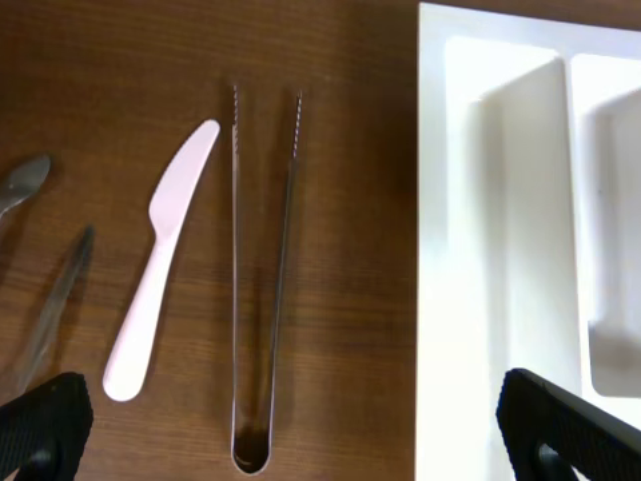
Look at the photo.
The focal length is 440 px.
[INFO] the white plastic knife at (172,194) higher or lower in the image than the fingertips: higher
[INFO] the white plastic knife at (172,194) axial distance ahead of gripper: 7.0in
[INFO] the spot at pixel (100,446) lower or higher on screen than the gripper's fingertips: lower
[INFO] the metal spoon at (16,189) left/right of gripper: left
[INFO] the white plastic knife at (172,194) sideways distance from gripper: left 2.9in
